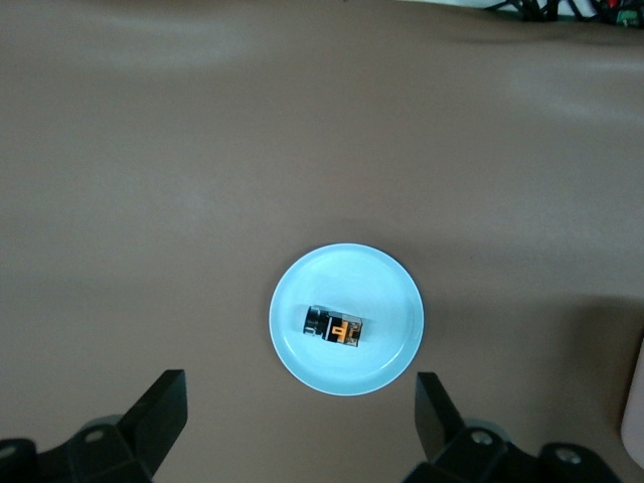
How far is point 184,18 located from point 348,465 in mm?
599

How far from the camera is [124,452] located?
96 mm

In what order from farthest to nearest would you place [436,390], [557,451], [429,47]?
[429,47] → [436,390] → [557,451]

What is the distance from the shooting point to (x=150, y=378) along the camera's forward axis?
1.631 feet

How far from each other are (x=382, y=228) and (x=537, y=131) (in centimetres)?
22.5

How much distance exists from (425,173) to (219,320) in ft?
1.035

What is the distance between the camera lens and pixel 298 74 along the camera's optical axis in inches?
18.85

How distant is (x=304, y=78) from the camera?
479 mm

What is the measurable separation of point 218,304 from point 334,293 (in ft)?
0.481

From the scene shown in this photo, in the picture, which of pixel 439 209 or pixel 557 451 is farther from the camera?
pixel 439 209

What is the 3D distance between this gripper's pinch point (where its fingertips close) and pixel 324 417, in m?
0.366

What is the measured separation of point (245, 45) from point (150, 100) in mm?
136

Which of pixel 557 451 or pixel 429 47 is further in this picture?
pixel 429 47

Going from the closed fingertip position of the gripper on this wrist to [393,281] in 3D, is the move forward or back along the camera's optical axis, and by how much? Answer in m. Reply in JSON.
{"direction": "forward", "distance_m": 0.313}

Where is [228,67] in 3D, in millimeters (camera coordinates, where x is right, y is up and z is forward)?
(-119, 220, 480)

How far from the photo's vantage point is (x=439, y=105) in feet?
1.567

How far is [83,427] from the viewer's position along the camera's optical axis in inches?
19.74

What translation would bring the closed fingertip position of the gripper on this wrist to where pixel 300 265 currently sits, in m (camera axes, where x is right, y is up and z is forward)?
(-0.020, 0.039, 0.312)

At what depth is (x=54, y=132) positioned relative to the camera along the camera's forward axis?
48.6 cm

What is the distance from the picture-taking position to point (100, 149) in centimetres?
48.6

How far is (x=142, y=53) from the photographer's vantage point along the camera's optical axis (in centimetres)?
48.1

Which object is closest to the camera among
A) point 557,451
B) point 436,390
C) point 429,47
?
point 557,451

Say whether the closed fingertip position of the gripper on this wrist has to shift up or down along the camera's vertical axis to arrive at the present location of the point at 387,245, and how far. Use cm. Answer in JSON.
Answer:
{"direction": "up", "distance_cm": 6.3}

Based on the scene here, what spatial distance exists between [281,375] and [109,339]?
22.5 cm

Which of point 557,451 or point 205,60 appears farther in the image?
point 205,60

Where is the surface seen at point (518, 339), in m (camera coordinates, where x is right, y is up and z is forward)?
(0.243, -0.118, 0.487)

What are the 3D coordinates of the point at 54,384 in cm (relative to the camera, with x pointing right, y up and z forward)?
(-34.9, -18.0, 49.9)
